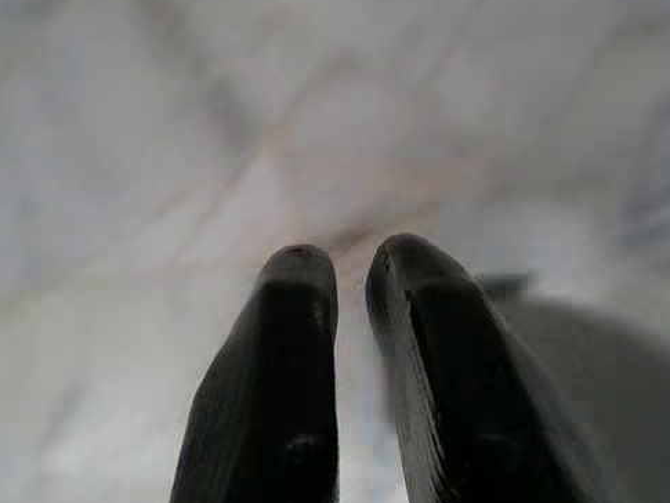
**camera to the spot at (575, 75) distance pls**
Approx. 0.794m

**camera to the spot at (83, 180) distance pls**
Approx. 0.785m

**camera to the spot at (40, 453) distance pls**
Approx. 0.774m

**camera to the spot at (104, 176) distance pls**
Approx. 0.781m

**camera to the spot at (78, 209) distance pls**
Approx. 0.782m

